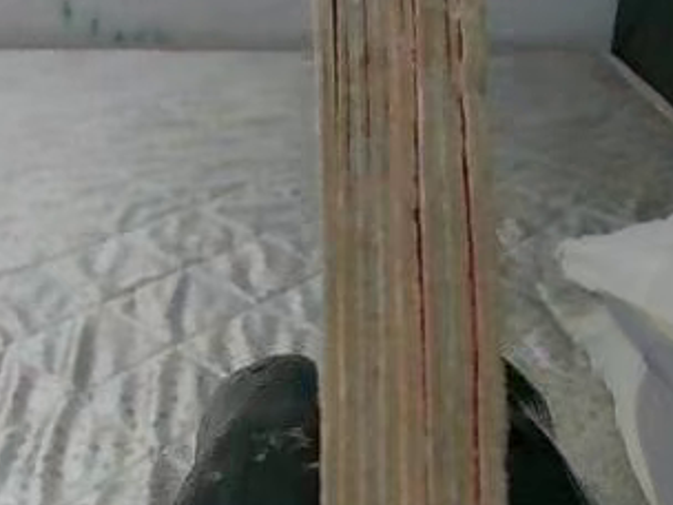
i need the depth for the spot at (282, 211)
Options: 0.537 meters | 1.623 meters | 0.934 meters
0.934 meters
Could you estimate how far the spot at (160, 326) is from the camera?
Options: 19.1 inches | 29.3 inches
29.3 inches
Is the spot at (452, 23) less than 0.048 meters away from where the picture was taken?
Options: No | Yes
No
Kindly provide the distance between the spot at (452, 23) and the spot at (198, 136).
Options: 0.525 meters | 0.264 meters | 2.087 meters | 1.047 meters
1.047 meters
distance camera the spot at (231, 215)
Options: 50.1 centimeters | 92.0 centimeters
92.0 centimeters
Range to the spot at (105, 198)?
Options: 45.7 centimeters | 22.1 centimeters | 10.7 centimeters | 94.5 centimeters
94.5 centimeters
